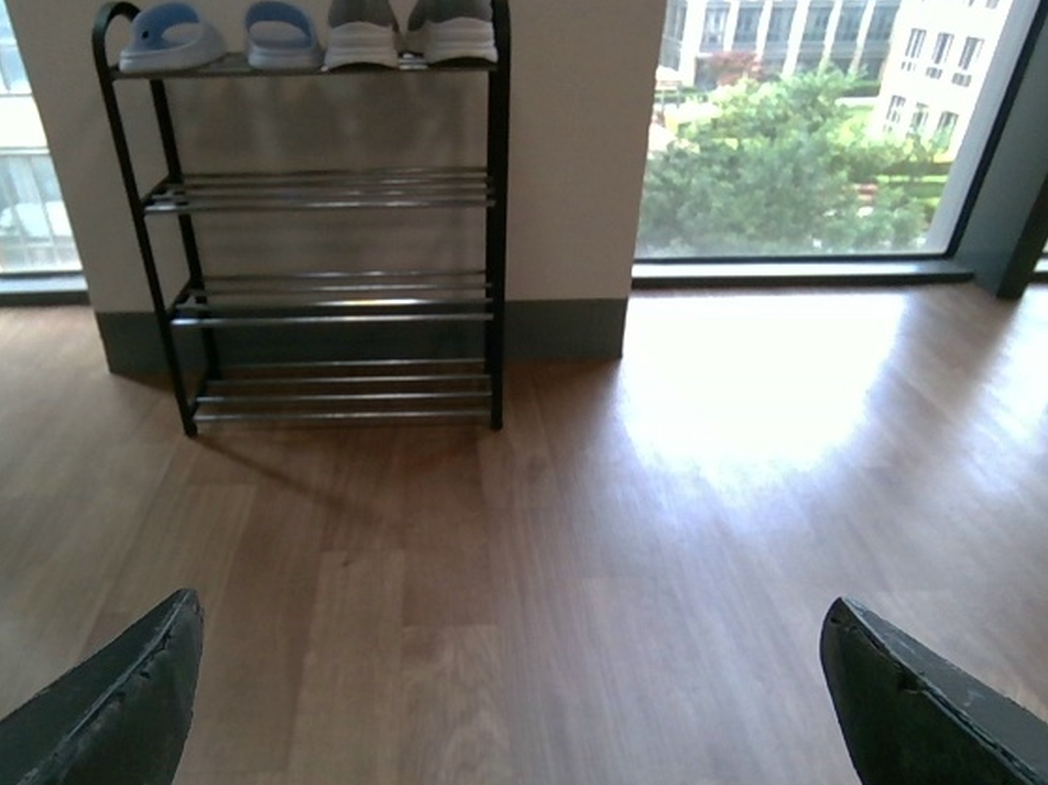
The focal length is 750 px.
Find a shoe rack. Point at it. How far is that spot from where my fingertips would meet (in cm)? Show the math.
Where the fingertips would meet: at (510, 616), depth ~ 10.0 cm
Shoe rack: at (209, 313), depth ~ 123.4 cm
Ahead = object depth - fingertip depth = 123.4 - 10.0 = 113.4 cm
Right of the fingertips ~ -41.1 cm
Down from the fingertips ~ -24.7 cm
Distance = sqrt(ahead**2 + right**2 + down**2) = sqrt(113.4**2 + (-41.1)**2 + (-24.7)**2) = 123.1 cm
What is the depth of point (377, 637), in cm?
79.2
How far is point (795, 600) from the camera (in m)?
0.827
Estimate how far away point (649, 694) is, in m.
0.728
